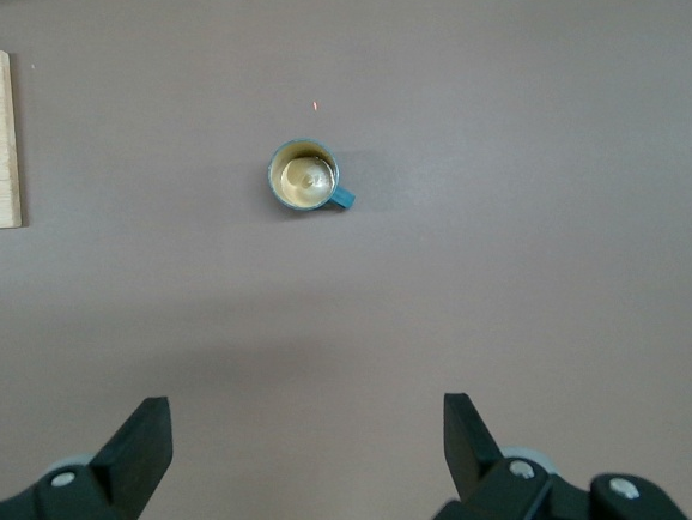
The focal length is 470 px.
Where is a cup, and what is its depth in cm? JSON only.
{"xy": [304, 173], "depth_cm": 61.6}
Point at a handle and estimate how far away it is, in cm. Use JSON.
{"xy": [341, 197], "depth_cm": 60.8}
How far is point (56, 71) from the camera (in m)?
0.632
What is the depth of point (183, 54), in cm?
63.0
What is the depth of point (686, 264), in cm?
62.2
